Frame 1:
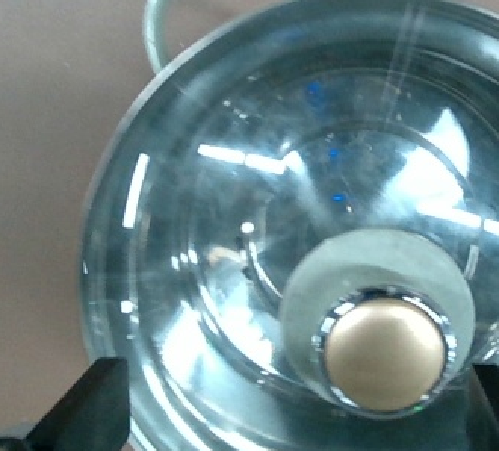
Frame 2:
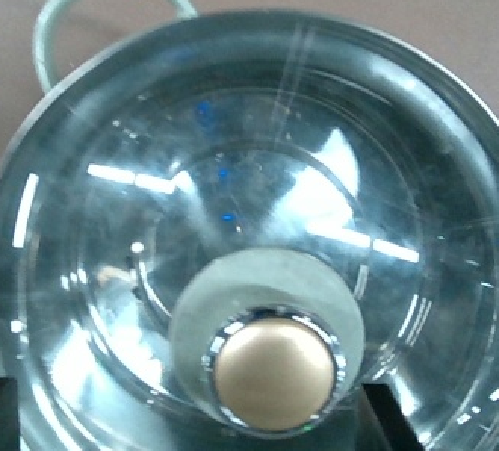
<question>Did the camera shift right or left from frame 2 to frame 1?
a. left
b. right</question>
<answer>a. left</answer>
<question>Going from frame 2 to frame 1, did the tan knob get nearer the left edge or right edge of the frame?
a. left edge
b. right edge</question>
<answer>b. right edge</answer>
